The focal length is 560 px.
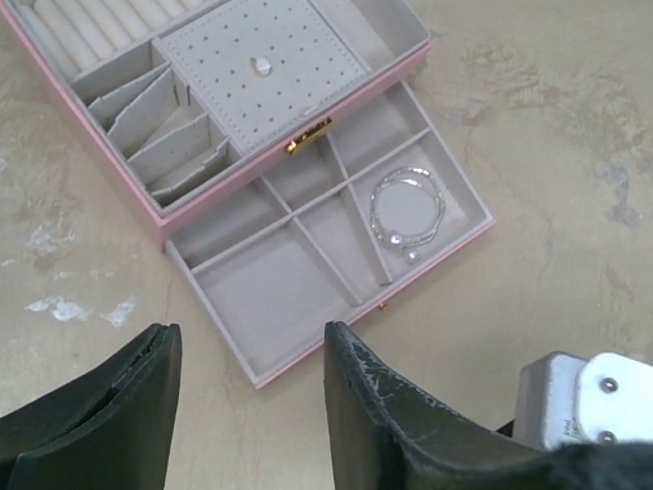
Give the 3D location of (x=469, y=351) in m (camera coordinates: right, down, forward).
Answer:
(0.108, 0.081, 0.434)

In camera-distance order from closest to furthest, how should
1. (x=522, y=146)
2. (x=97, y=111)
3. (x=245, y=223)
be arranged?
(x=97, y=111), (x=245, y=223), (x=522, y=146)

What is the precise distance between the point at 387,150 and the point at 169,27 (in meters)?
0.188

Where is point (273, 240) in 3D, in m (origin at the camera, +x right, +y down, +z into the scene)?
(-0.039, -0.003, 0.402)

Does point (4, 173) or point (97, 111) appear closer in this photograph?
point (97, 111)

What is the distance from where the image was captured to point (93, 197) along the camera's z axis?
378mm

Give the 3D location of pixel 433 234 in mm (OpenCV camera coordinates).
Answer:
(82, -9, 437)

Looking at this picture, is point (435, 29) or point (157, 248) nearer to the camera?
point (157, 248)

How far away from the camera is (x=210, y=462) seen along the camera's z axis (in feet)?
1.196

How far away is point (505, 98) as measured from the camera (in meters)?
0.495

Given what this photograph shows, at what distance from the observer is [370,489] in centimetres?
7.8

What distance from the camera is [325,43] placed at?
370 millimetres

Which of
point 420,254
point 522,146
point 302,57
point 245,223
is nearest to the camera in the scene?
point 302,57

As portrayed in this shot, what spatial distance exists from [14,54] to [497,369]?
432 mm

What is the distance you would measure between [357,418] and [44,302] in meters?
0.328

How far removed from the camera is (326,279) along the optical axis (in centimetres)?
40.7

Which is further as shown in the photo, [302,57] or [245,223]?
[245,223]

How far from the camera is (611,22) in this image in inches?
21.63

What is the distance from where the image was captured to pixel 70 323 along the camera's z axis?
35.7 cm

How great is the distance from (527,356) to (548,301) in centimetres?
5.0

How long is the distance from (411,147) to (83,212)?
25.4 cm

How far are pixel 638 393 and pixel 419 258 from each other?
22.4cm

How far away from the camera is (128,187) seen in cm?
32.0
